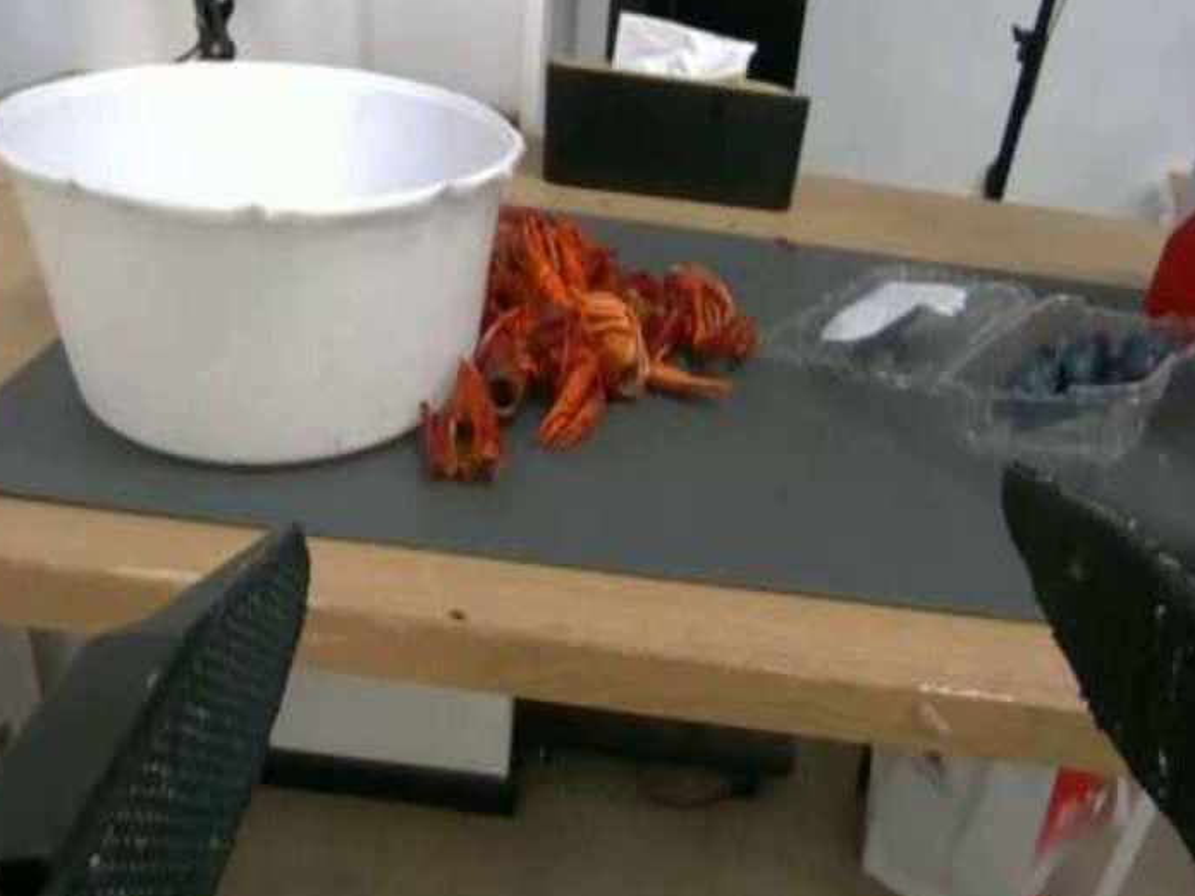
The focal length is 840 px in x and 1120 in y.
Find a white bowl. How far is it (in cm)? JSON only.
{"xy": [263, 236], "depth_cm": 29.3}
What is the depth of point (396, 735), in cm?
120.3
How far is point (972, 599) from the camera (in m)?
0.34
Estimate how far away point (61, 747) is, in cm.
7.7
